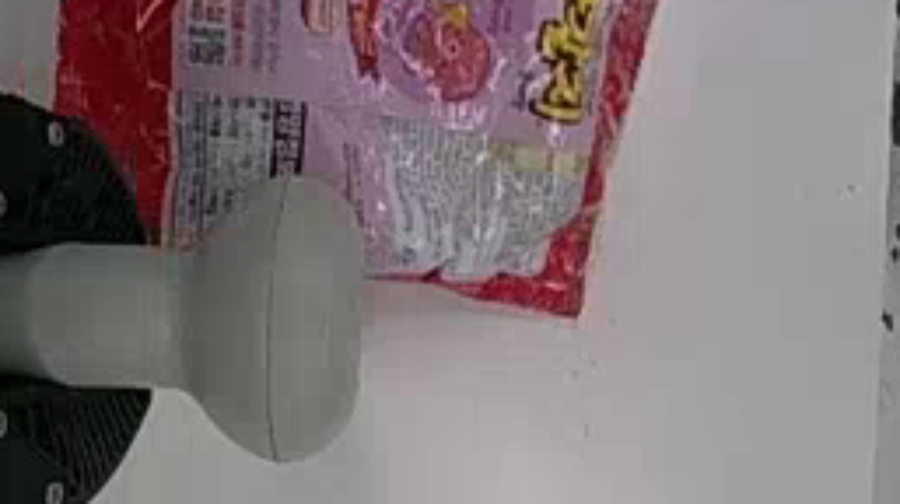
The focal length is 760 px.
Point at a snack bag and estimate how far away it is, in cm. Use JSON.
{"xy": [397, 33], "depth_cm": 25.3}
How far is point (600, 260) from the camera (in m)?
0.367
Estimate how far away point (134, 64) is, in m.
0.235
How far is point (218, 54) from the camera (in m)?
0.226
